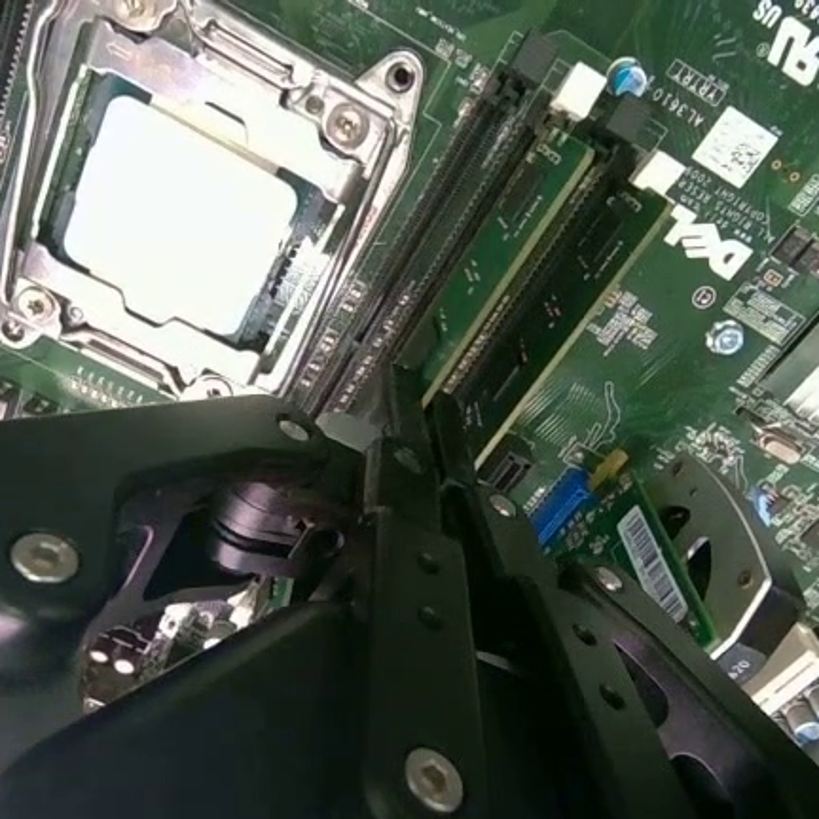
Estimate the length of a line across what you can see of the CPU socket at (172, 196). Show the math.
Actual size ≈ 7.8 cm
Edge pixels: (18, 167), (372, 234)
Size in the image = √((372 − 18)² + (234 − 167)²) = 360 px
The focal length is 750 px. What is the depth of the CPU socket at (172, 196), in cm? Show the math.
Distance = focal length × actual size ÷ size in the image = 750 × 7.8 ÷ 360 = 16.2 cm
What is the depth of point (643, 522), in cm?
15.9
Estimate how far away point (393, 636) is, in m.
0.081
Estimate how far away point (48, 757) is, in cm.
6.0
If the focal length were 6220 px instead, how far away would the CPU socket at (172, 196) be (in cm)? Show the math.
Distance = focal length × actual size ÷ size in the image = 6220 × 7.8 ÷ 360 = 134.8 cm
